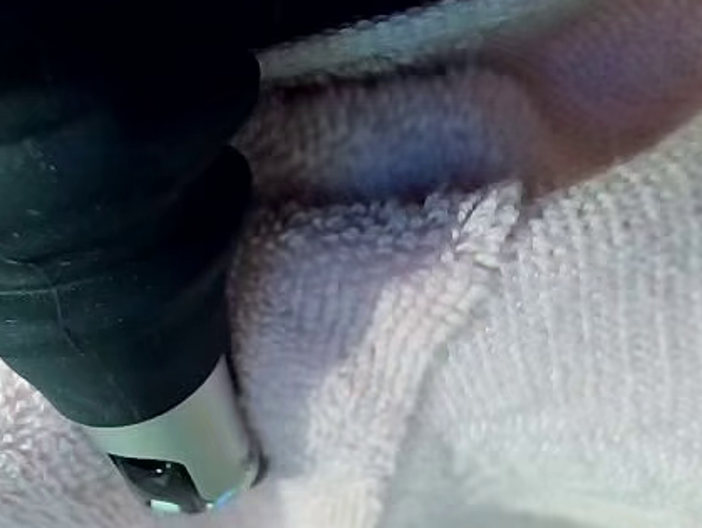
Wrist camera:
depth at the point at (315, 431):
9cm.
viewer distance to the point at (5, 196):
6cm.
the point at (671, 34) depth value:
10cm.
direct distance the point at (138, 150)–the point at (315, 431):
6cm.
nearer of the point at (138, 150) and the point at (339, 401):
The point at (138, 150).
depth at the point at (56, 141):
6cm.
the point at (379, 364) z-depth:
8cm.
